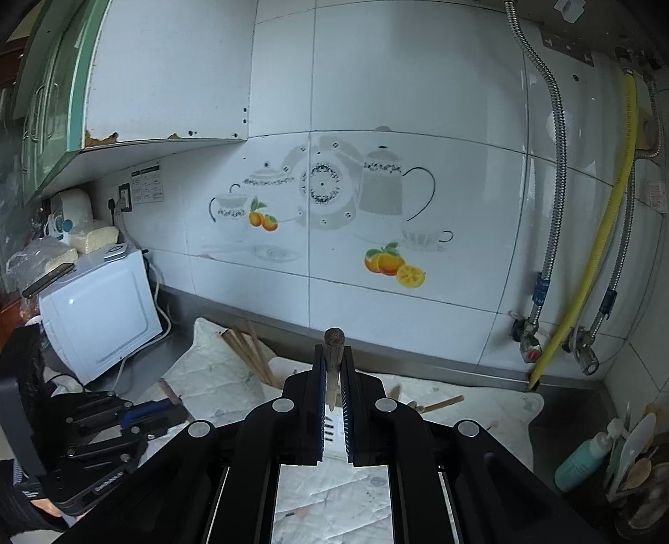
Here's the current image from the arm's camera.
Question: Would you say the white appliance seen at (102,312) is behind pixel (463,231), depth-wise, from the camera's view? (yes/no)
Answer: yes

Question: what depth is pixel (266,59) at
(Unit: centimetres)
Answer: roughly 35.7 centimetres

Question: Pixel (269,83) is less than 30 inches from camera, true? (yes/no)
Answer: yes

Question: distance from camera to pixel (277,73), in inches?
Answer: roughly 14.3 inches

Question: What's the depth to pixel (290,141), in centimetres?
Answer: roughly 40.4 centimetres

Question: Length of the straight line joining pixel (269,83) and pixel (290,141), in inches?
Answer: roughly 4.9 inches

